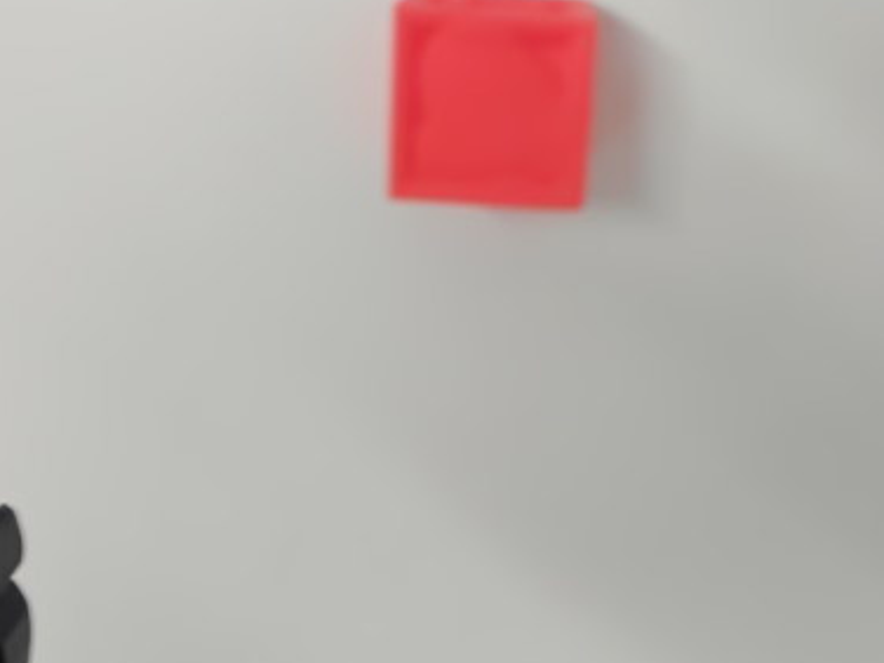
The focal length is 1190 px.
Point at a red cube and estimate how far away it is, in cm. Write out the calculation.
Pixel: (490, 69)
Edge pixels: (396, 94), (591, 105)
Apparent span = √((591 − 396)² + (105 − 94)²) = 195 px
Actual span ≈ 5.3 cm
Distance from the camera = focal length × actual span ÷ apparent span = 1190 × 5.3 ÷ 195 = 32.3 cm
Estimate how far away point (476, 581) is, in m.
0.421
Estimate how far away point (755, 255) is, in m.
0.390
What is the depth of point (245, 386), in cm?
39.9
